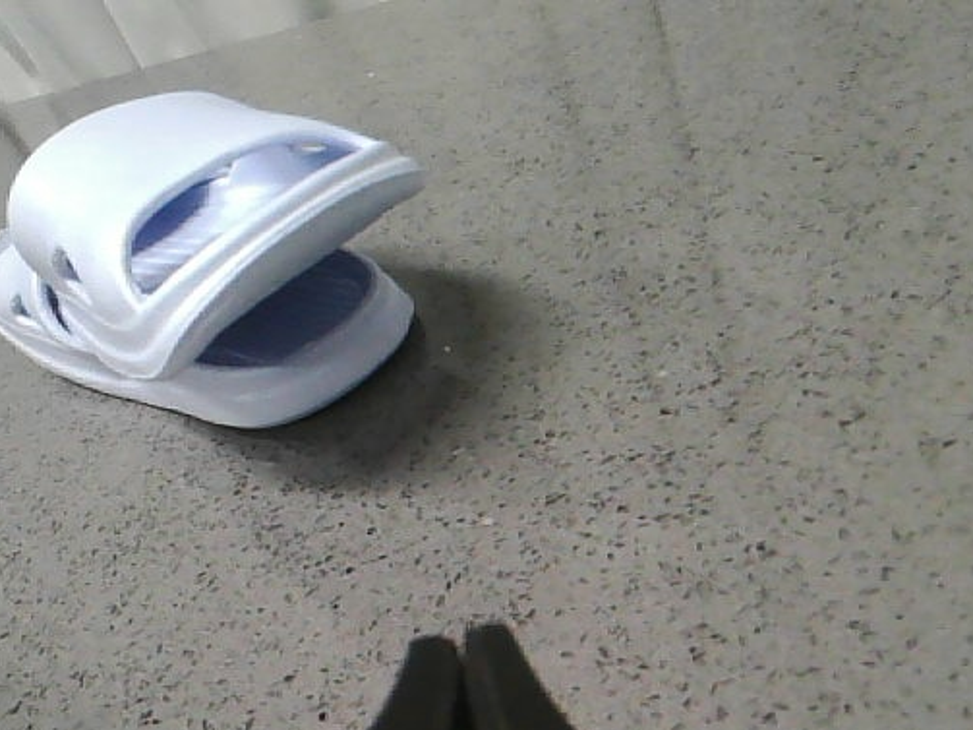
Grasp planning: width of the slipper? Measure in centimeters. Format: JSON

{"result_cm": 12.8}

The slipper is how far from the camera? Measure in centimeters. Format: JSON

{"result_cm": 23.3}

